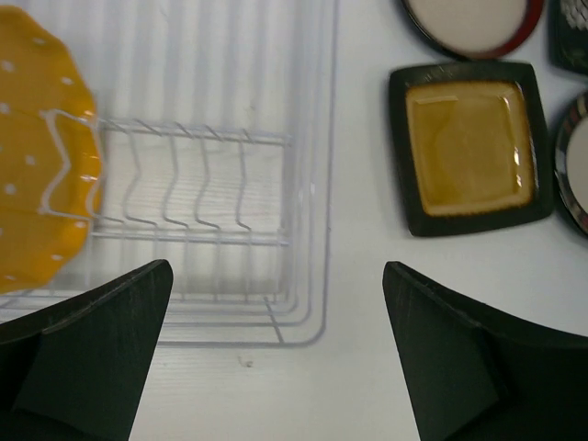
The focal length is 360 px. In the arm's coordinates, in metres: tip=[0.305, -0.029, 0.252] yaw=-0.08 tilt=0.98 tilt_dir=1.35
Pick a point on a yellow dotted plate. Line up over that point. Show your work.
Yellow dotted plate: pixel (37, 152)
Spot straight below the gripper: (240, 261)
Offset right in the picture ≈ -0.168 m
Offset up in the picture ≈ 0.087 m
Picture right, in the arm's axes = (cos(yaw), sin(yaw)) = (cos(-0.08), sin(-0.08)) = (0.997, -0.080)
Picture up, in the arm's axes = (-sin(yaw), cos(yaw)) = (0.080, 0.997)
Move = offset right * picture right + offset up * picture up = -0.168 * (0.997, -0.080) + 0.087 * (0.080, 0.997) = (-0.161, 0.100) m
Goal = tip + move = (0.305, -0.029) + (-0.161, 0.100) = (0.144, 0.071) m
Distance to move = sqrt((-0.161)^2 + 0.100^2) = 0.190 m
Already lined up (within 0.02 m)? 0.190 >= 0.02, so no
